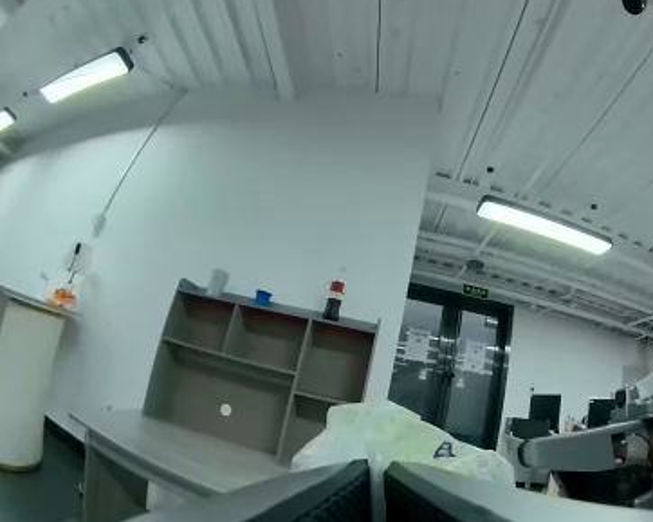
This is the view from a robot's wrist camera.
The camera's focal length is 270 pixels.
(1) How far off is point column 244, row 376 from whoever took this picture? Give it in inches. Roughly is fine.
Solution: 42in.
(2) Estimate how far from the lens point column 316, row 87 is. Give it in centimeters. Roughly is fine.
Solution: 189cm.
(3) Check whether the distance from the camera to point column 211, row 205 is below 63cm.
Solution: No.
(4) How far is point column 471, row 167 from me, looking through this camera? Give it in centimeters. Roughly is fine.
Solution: 209cm.
